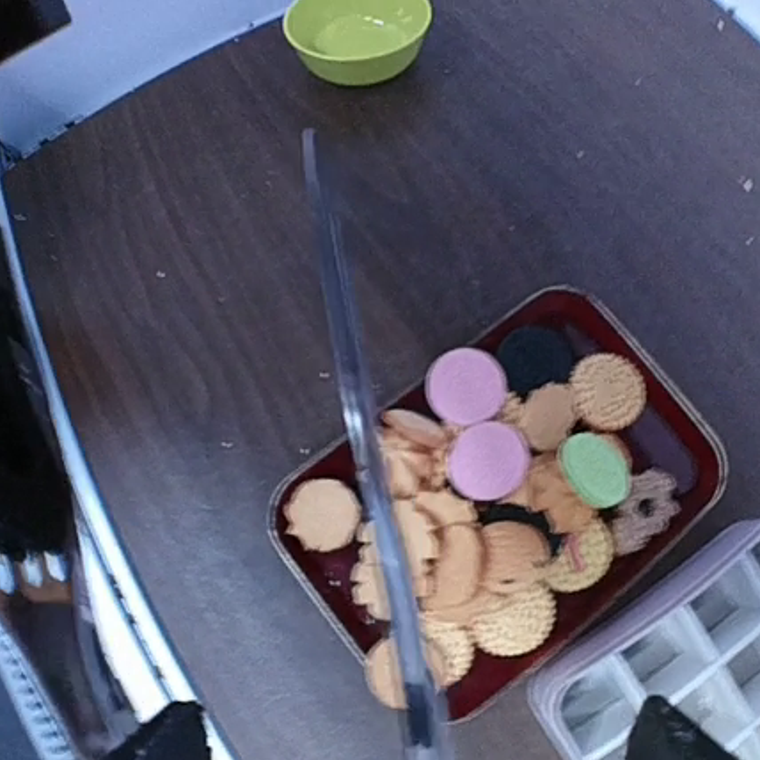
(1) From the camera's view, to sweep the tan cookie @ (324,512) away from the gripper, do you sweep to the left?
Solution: yes
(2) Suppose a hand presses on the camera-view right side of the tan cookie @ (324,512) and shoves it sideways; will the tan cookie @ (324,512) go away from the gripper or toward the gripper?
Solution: away from the gripper
